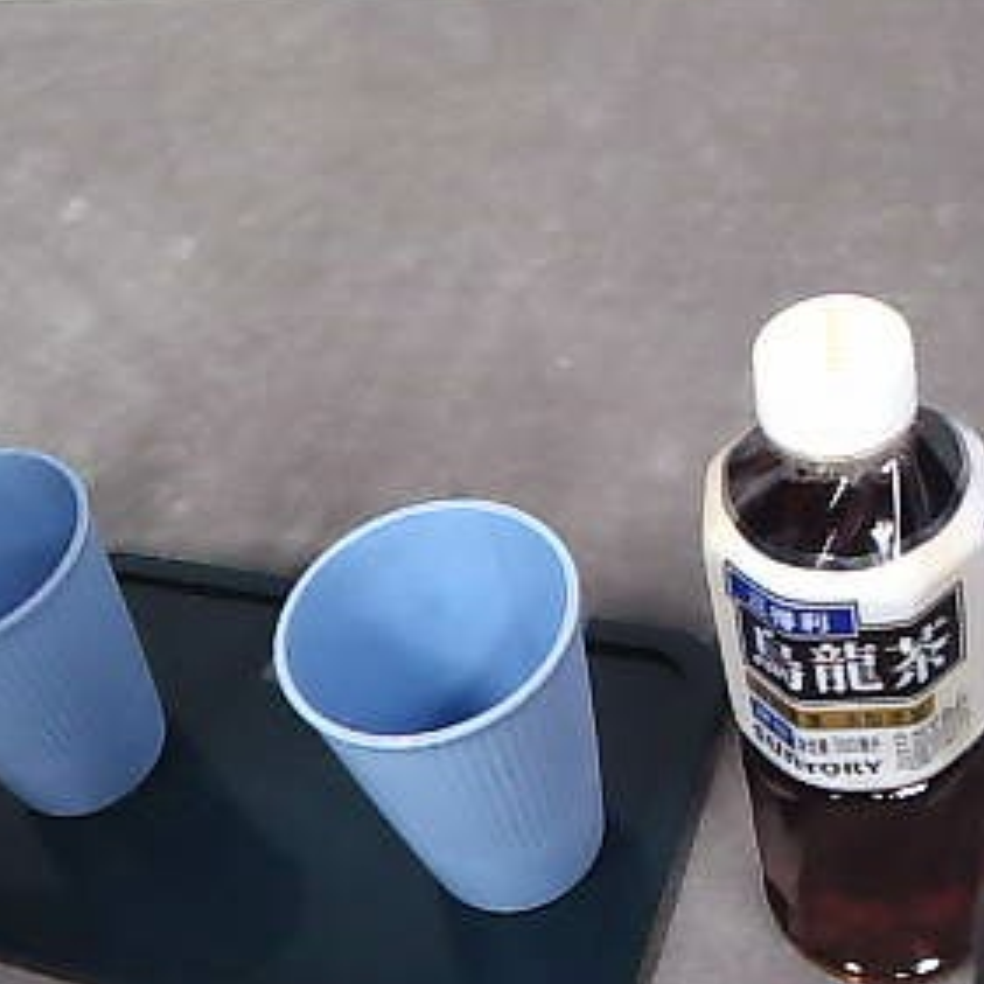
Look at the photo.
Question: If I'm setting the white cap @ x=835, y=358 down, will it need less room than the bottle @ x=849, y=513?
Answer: yes

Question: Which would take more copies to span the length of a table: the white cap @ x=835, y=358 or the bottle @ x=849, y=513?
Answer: the white cap

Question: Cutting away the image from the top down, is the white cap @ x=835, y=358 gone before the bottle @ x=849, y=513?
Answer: yes

